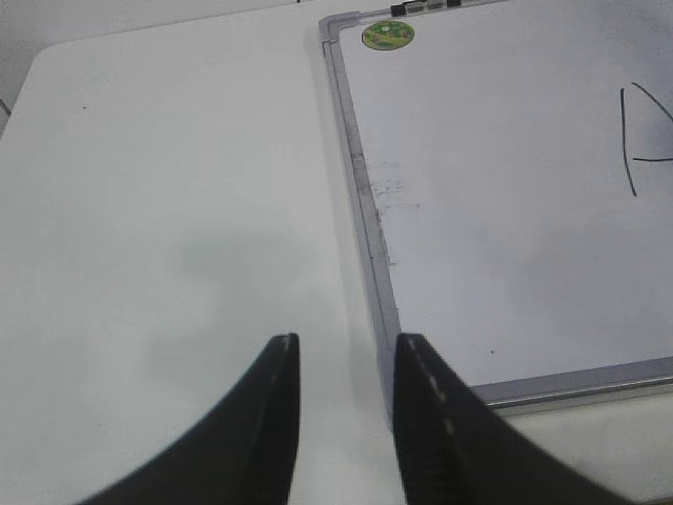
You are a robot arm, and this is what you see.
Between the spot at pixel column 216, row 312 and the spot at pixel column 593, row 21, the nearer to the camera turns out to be the spot at pixel column 216, row 312.
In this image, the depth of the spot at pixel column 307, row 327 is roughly 349 mm.
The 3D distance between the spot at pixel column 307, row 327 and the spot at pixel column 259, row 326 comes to 34 mm.
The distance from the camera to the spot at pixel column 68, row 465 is 310 mm.
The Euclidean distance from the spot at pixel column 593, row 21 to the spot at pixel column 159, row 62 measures 451 mm.
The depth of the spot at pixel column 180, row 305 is 371 mm.
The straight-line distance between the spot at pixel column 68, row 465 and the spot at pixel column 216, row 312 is 123 mm.
